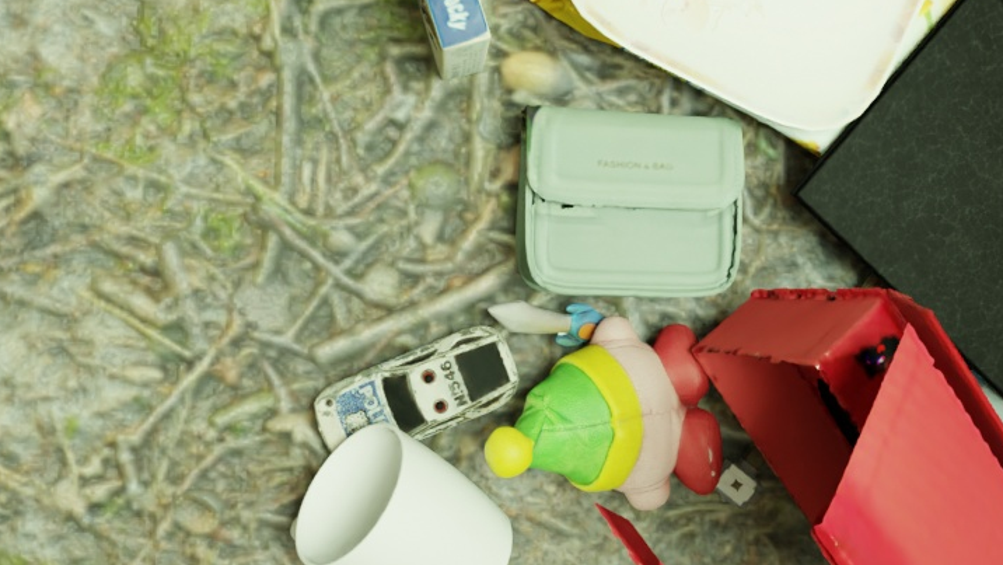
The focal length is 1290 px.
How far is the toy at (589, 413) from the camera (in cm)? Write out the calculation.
Edge pixels: (484, 443), (722, 443)
Real size ~ 12.9 cm
Size in pixels = 722 - 484 = 238 px
Depth = focal length * real size / size in pixels = 1290 * 12.9 / 238 = 69.9 cm
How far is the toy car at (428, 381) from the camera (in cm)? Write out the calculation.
Edge pixels: (318, 431), (512, 356)
Real size ~ 11.5 cm
Size in pixels = sqrt((512 - 318)**2 + (431 - 356)**2) = 208 px
Depth = focal length * real size / size in pixels = 1290 * 11.5 / 208 = 71.3 cm
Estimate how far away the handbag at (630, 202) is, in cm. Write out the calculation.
Edge pixels: (516, 201), (742, 201)
Real size ~ 12.5 cm
Size in pixels = 742 - 516 = 226 px
Depth = focal length * real size / size in pixels = 1290 * 12.5 / 226 = 71.3 cm
